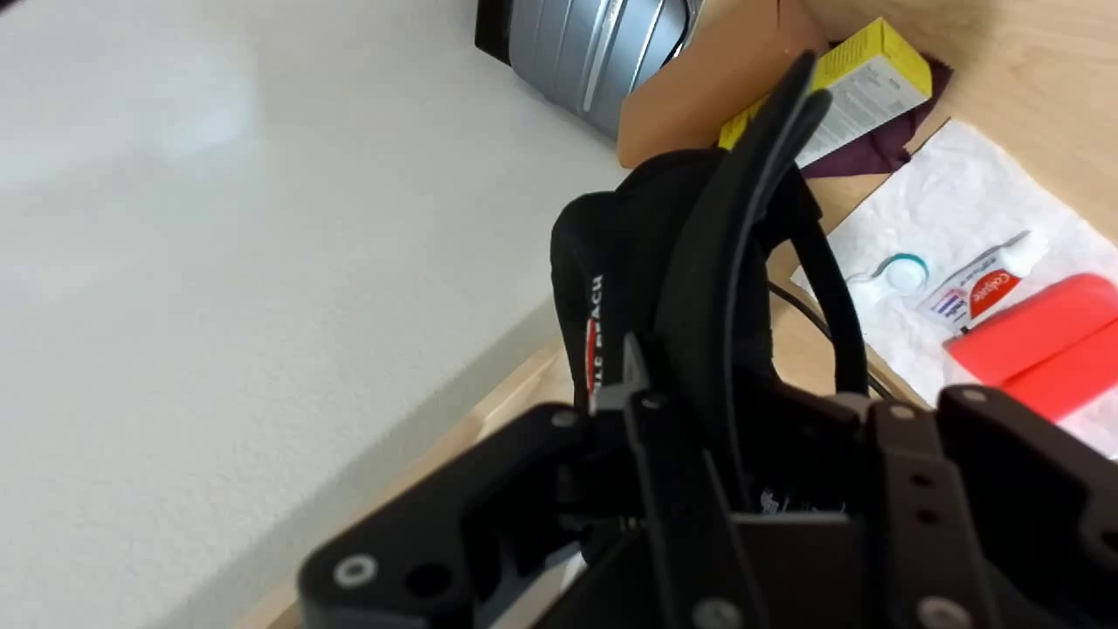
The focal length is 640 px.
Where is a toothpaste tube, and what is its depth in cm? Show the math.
Location: (972, 291)
Edge pixels: (936, 320), (1042, 237)
Span in the image = √((1042 − 936)² + (320 − 237)²) = 135 px
Real span ≈ 9.2 cm
Distance = focal length × real span / span in the image = 640 × 9.2 / 135 = 43.6 cm
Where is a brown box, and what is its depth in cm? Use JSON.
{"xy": [728, 68], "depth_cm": 44.0}
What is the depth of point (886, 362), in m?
0.538
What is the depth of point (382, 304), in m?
0.931
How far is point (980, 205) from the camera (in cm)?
43.9
